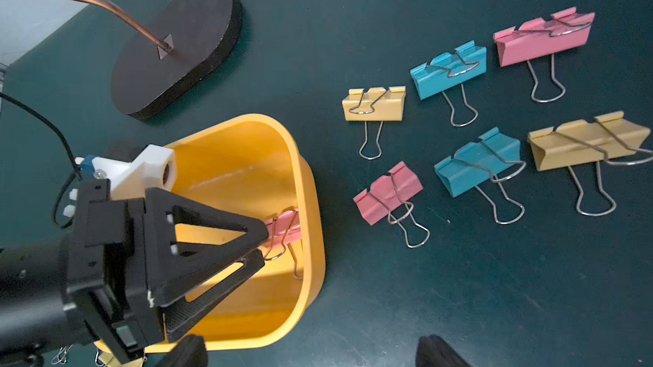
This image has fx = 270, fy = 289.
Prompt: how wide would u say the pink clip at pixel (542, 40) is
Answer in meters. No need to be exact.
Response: 0.03 m

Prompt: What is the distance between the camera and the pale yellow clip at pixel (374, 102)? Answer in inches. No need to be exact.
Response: 9 in

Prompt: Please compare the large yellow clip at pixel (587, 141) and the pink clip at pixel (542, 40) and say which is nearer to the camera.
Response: The large yellow clip

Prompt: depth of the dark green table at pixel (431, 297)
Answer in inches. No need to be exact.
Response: 8 in

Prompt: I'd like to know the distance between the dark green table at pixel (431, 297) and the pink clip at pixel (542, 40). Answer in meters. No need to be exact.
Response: 0.20 m

